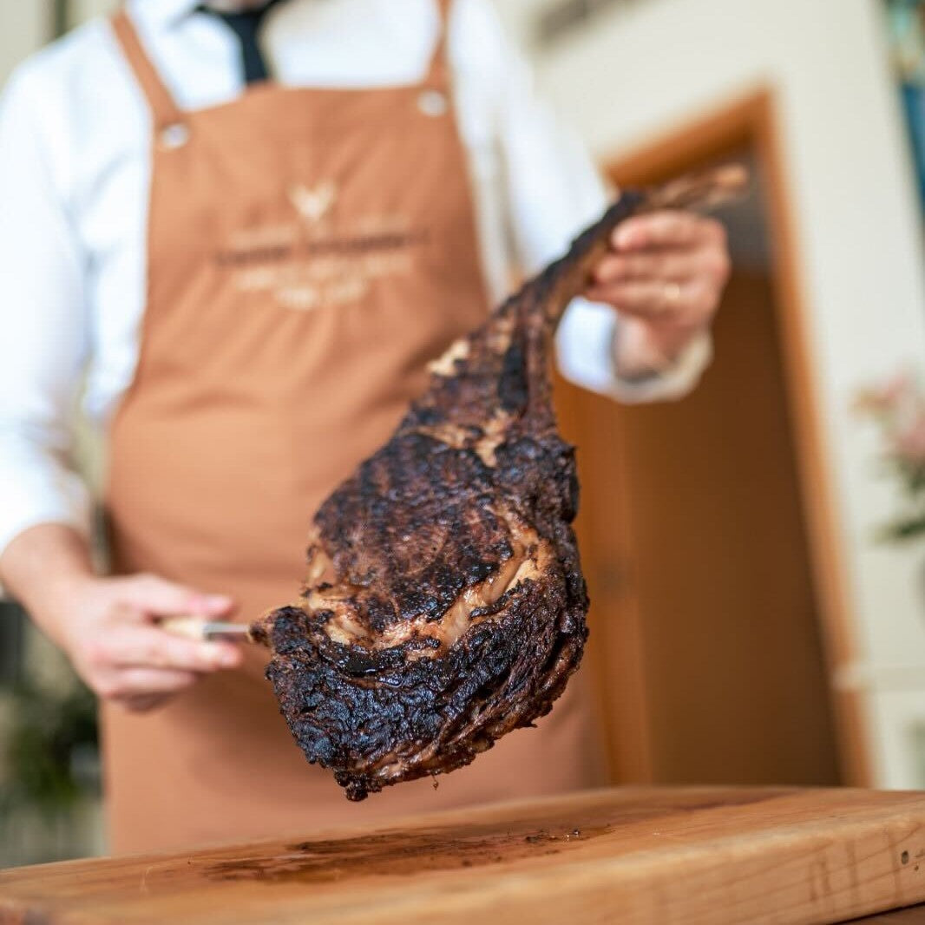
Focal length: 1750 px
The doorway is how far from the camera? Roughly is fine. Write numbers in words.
Three hundred forty-one centimetres
